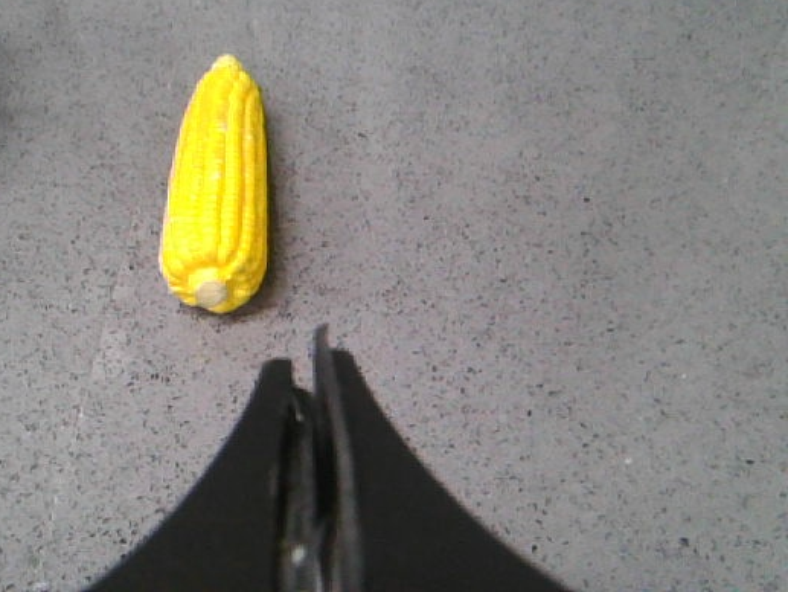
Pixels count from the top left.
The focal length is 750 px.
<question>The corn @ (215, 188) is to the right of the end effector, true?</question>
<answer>no</answer>
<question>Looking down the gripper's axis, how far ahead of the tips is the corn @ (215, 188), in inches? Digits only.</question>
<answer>9.0</answer>
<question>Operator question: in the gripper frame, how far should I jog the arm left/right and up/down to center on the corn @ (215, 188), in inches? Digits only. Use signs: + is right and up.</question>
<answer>-1.6, -1.6</answer>
